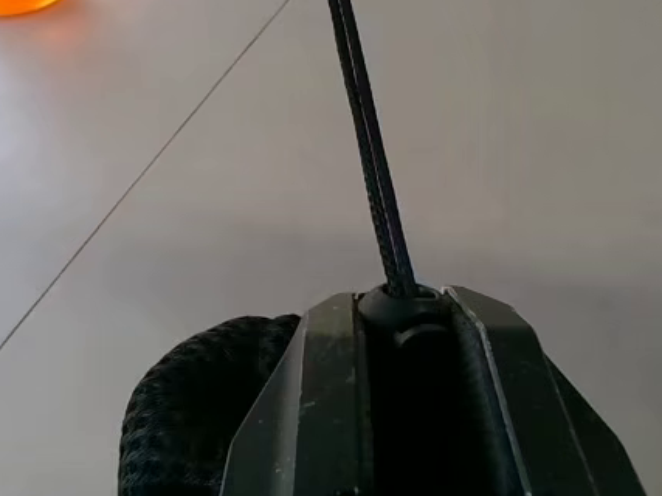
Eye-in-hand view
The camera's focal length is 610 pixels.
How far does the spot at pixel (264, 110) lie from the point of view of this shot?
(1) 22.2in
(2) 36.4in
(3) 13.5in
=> 3
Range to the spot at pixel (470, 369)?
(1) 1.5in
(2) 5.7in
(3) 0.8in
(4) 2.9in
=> 4
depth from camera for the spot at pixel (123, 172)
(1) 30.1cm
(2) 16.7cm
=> 1
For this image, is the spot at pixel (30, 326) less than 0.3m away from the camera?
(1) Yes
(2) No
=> 1
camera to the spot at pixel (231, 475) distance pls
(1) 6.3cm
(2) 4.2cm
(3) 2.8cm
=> 1
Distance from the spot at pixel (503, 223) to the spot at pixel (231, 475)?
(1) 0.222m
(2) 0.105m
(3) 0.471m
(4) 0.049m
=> 1
